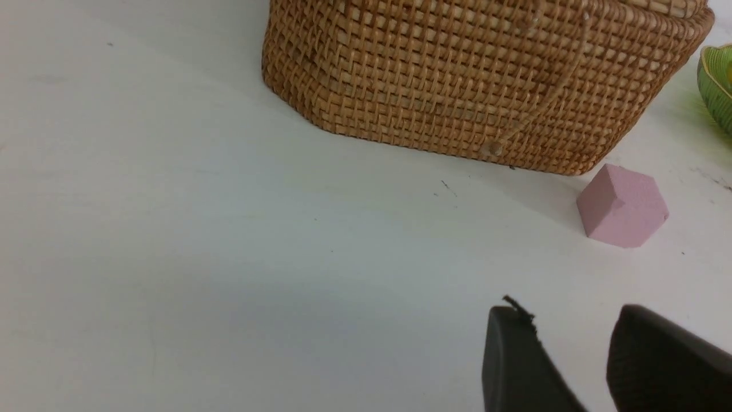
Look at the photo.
Along the viewing direction, how far away is the spot at pixel (611, 323)? Report lengths in cm. Tell me briefly.
Answer:
Its depth is about 28.3 cm.
Find the pink cube and give the pixel.
Answer:
(622, 206)
